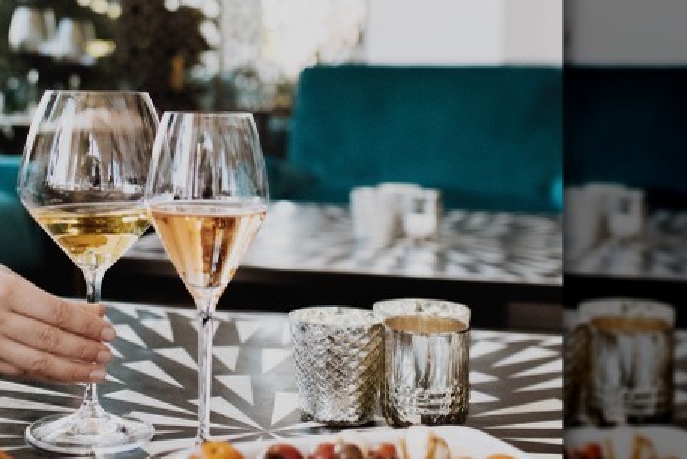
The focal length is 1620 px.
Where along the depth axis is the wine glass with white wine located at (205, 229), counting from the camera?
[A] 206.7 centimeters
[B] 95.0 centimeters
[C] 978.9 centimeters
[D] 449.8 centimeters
B

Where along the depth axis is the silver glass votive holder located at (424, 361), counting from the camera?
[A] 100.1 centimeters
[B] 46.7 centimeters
A

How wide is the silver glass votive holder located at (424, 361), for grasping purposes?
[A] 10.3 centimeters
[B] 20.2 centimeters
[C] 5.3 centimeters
C

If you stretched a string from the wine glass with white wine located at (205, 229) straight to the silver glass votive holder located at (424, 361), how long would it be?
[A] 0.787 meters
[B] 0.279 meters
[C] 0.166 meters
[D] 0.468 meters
C

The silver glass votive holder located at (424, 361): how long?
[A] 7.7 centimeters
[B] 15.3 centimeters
A

